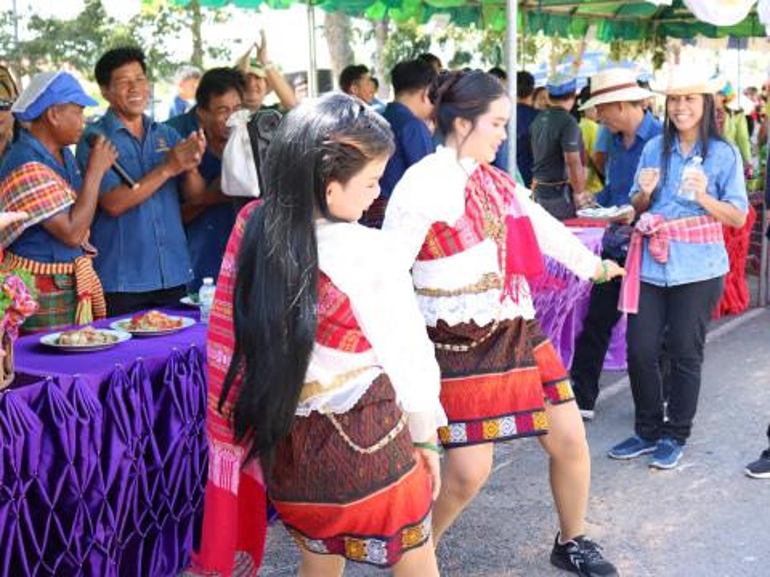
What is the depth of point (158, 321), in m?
3.200
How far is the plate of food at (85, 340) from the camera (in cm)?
294.7
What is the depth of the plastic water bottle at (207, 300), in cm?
336.6
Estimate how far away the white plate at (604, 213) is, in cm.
421.3
